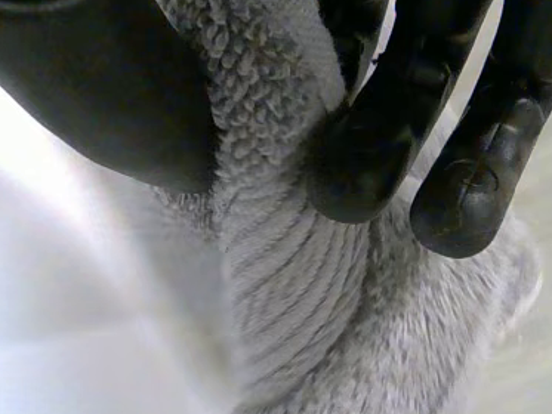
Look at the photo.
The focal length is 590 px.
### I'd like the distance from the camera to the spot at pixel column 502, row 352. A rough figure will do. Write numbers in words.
fifty-two centimetres

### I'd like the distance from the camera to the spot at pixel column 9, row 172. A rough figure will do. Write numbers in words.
sixty-three centimetres

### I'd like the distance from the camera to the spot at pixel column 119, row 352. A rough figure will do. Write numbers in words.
fifty-five centimetres

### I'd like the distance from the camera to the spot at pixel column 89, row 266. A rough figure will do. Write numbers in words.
sixty-one centimetres

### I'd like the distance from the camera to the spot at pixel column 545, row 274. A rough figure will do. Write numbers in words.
fifty-two centimetres

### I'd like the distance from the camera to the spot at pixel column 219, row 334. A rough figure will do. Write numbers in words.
sixty-four centimetres

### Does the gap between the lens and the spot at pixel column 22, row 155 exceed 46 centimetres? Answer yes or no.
yes

